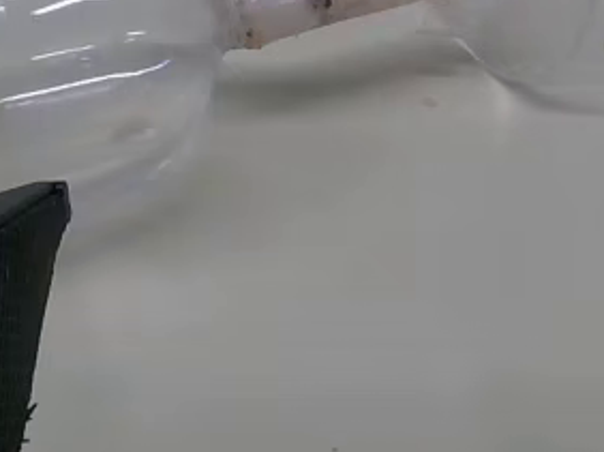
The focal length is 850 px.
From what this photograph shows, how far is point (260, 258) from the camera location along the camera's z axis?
0.19m

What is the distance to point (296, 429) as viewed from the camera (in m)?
0.15

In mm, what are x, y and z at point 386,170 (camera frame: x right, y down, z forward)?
(21, -14, 208)

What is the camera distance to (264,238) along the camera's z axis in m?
0.19

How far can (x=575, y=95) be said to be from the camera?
22.9 centimetres

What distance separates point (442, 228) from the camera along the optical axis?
197 millimetres

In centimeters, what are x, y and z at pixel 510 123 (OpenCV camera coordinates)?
(5.5, -2.7, 22.1)

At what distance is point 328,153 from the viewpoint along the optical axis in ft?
0.69

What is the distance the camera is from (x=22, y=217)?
0.286 ft

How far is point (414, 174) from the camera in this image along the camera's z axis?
0.680 ft

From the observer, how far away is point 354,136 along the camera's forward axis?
21.4cm
